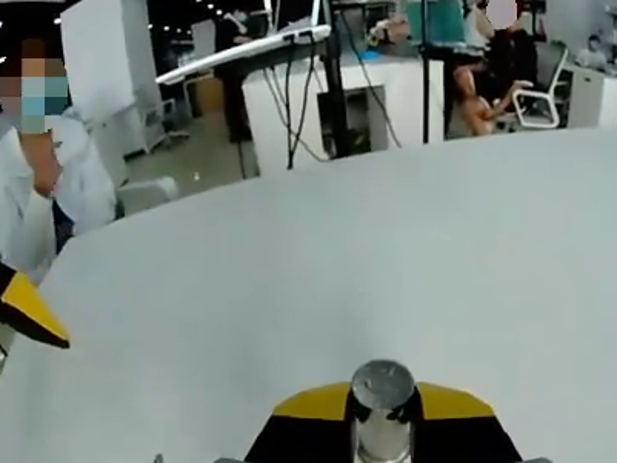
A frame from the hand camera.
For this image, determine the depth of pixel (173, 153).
3.629 m.
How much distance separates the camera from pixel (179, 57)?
The depth is 3.980 m.
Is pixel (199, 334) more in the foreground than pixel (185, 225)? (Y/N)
Y
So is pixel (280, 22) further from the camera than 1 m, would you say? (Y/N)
N
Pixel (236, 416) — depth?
Depth: 0.154 m.
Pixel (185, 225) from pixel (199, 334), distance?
Roughly 0.169 m.
